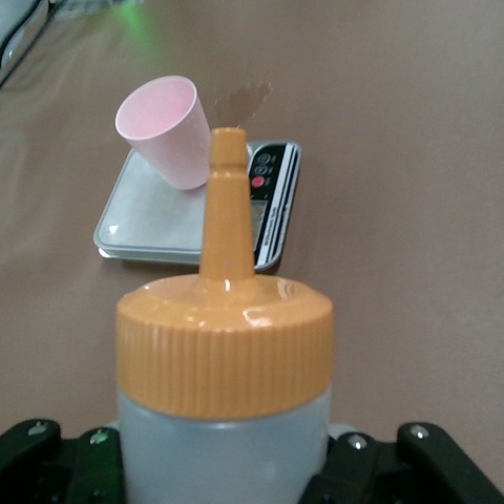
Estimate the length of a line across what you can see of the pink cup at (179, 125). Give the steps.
Actual span ~ 7.0 cm
Edges: (145, 160), (201, 104)
Apparent span = sqrt((201 - 145)**2 + (160 - 104)**2) = 79 px
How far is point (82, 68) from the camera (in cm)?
65.4
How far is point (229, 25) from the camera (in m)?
0.592
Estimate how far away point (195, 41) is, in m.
0.598
